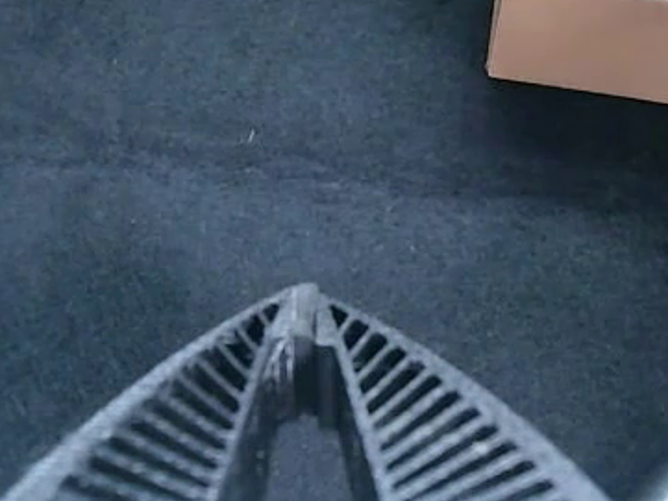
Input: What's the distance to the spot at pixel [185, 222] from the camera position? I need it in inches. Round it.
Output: 8 inches
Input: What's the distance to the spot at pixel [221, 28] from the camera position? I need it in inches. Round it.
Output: 9 inches
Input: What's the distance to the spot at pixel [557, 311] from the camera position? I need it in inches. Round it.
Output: 8 inches
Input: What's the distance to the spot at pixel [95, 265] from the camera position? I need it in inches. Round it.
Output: 8 inches
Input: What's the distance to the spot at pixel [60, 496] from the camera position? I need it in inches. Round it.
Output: 3 inches
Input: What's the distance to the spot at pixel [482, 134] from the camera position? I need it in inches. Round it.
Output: 9 inches
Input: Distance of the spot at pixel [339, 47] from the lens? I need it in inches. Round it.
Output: 9 inches
